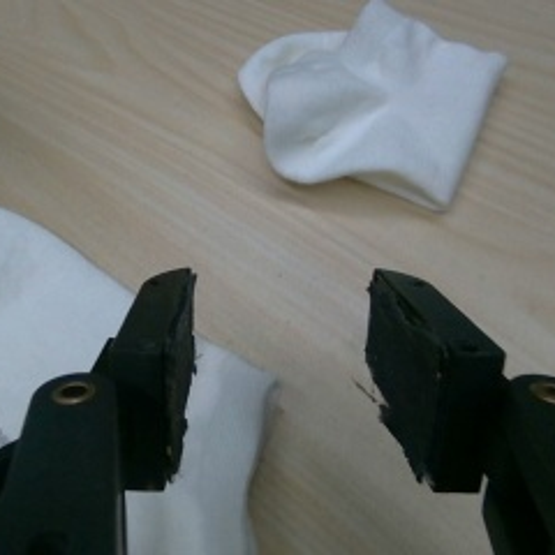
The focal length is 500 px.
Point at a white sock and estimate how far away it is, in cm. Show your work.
Pixel: (368, 98)
Opposite edges: (252, 57), (472, 143)
Size in pixels = √((472 - 252)² + (143 - 57)²) = 236 px
Real size ≈ 9.6 cm
Depth = focal length · real size / size in pixels = 500 · 9.6 / 236 = 20.3 cm
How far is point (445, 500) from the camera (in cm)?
13.7
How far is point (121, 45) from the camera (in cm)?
24.6
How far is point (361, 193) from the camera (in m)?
0.190
